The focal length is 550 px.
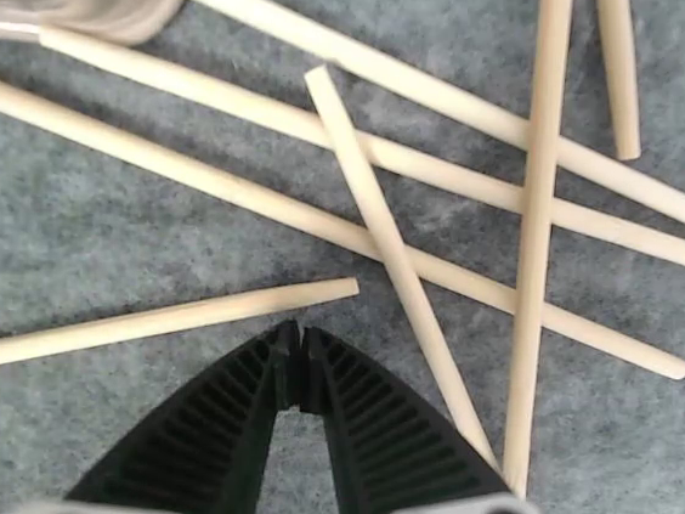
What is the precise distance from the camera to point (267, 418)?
0.105 meters

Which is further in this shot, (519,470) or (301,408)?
(519,470)

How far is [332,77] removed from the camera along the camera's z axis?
119 mm

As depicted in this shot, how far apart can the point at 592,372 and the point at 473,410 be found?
1.34 inches

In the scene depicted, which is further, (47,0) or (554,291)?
(554,291)

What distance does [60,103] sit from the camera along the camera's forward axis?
0.376ft

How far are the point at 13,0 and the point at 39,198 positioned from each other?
40 mm

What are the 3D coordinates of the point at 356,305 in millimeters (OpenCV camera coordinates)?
(3, 12, 135)

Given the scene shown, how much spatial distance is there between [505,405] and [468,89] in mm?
82

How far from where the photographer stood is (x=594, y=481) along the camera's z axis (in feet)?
0.523

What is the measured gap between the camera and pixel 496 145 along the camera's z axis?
0.421 ft

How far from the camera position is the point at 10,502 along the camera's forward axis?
0.461 feet

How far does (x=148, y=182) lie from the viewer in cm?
12.1

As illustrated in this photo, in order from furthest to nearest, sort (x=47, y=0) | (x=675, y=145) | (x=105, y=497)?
(x=675, y=145), (x=47, y=0), (x=105, y=497)

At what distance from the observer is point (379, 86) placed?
0.397 ft

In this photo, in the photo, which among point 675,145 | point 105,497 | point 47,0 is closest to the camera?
point 105,497

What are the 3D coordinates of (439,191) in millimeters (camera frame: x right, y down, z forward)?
(23, -15, 129)

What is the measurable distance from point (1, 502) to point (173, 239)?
8.4 centimetres

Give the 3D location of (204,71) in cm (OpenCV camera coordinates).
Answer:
(-2.9, -4.0, 11.6)

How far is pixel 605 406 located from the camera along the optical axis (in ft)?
0.499

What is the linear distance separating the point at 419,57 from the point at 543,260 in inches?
2.16

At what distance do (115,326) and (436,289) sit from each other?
0.077 metres
